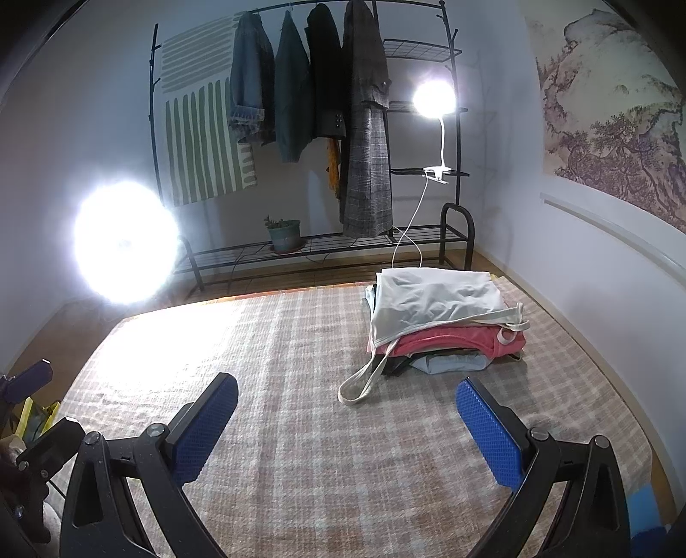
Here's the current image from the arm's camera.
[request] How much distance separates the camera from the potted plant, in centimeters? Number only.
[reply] 111.0
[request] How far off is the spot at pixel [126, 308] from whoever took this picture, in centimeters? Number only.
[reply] 68.8
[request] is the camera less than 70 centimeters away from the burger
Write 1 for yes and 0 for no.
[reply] can't see any burger
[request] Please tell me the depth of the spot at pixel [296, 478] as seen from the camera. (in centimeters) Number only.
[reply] 25.4
